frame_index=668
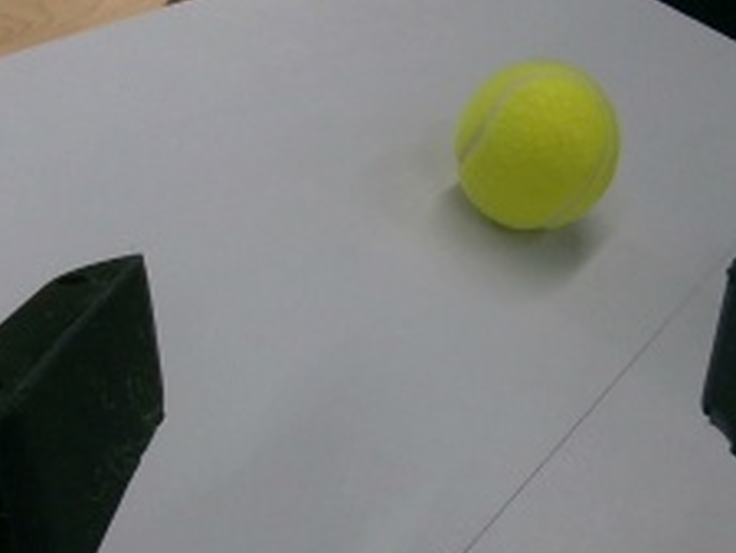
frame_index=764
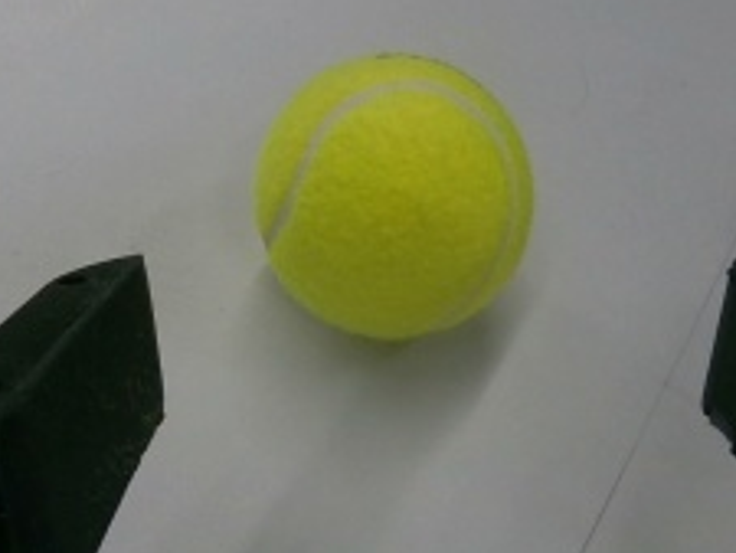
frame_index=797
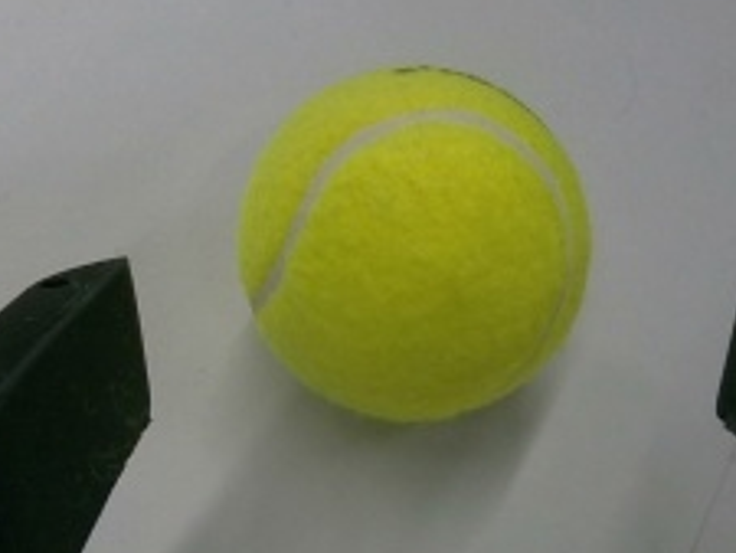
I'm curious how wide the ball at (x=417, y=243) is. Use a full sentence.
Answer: The ball at (x=417, y=243) measures 6.2 cm across.
